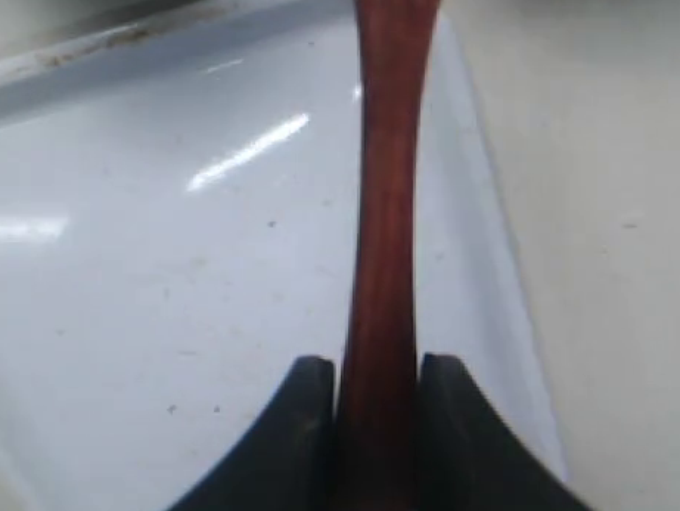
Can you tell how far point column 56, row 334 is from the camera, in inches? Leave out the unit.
10.2
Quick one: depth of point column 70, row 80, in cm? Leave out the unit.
21.9
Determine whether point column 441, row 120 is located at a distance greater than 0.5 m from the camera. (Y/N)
N
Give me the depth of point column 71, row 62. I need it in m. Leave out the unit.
0.214
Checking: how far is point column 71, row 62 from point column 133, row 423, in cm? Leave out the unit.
13.4
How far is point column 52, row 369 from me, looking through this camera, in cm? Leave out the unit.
26.6
